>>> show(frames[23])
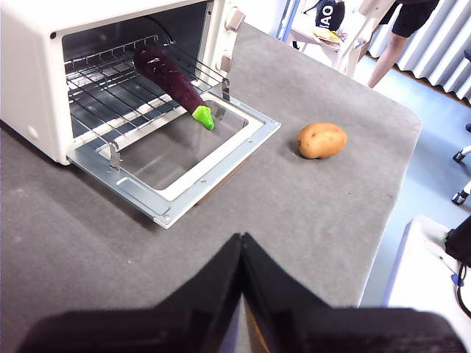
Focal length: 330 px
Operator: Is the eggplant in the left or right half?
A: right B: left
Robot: B
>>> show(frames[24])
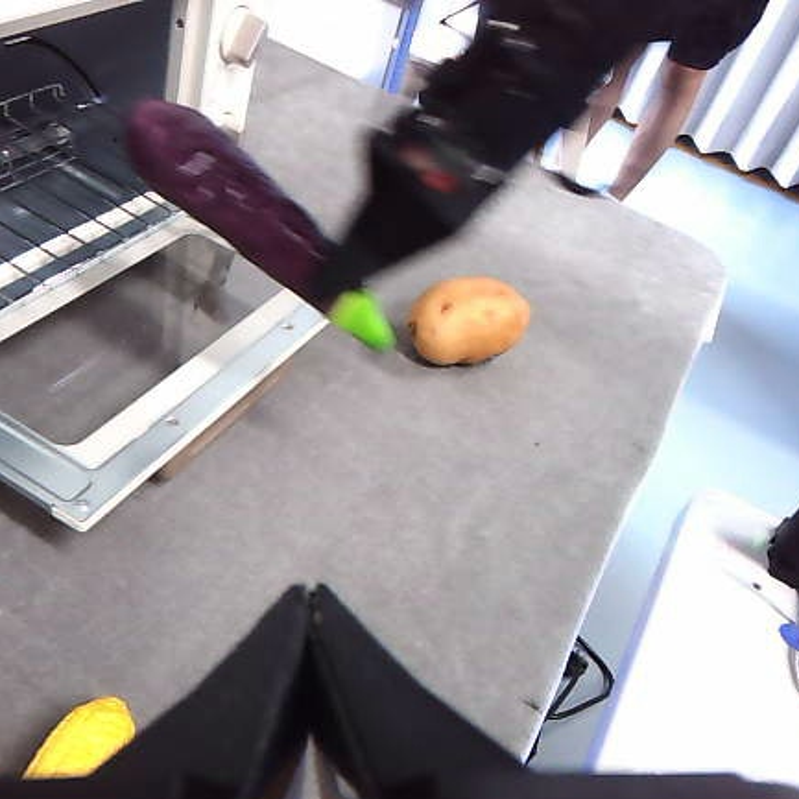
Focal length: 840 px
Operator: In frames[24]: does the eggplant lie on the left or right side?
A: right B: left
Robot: B
